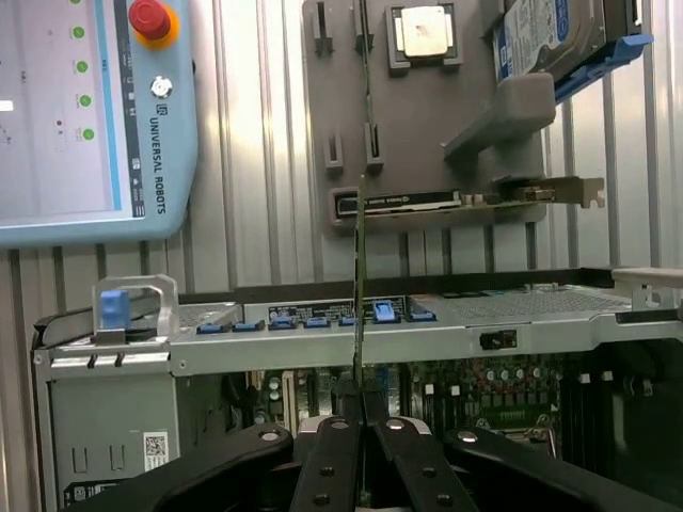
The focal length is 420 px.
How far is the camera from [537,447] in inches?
14.49

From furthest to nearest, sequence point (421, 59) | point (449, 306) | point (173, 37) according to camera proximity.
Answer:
point (421, 59) > point (173, 37) > point (449, 306)

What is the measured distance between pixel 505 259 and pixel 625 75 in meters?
0.208

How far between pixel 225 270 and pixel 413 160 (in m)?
0.198

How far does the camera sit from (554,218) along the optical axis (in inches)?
15.44

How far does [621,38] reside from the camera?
225 millimetres

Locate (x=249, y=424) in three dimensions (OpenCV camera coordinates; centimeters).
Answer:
(-7.9, 14.1, 36.2)

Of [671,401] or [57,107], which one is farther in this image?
[57,107]

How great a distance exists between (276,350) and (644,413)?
12.38 inches

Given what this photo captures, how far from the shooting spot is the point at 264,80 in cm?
38.5

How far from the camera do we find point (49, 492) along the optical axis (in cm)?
22.2

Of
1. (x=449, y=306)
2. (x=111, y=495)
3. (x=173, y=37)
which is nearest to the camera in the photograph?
(x=111, y=495)

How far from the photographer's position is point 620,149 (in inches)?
15.45

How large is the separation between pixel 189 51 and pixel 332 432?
0.353m

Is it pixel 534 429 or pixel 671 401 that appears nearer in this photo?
pixel 671 401

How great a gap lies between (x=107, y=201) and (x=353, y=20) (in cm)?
26.8

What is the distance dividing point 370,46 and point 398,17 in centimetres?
3.4

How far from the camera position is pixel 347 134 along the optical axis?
1.236 feet

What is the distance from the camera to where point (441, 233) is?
0.390m

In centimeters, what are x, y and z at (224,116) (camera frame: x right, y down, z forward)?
(-10.6, -13.2, 38.4)

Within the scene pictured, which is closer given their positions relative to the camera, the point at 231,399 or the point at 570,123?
the point at 231,399

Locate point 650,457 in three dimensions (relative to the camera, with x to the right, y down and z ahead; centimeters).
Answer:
(24.9, 15.8, 33.4)

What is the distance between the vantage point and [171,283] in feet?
0.825
